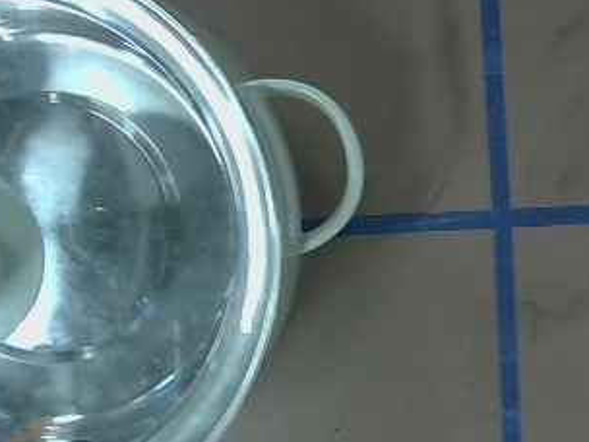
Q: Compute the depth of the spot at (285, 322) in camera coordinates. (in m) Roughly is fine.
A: 0.48 metres
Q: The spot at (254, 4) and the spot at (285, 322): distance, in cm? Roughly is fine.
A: 17 centimetres
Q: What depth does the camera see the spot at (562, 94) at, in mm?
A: 470 millimetres
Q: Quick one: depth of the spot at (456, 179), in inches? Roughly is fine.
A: 19 inches
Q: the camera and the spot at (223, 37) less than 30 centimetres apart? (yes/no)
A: no
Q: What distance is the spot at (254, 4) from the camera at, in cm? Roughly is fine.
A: 47 centimetres
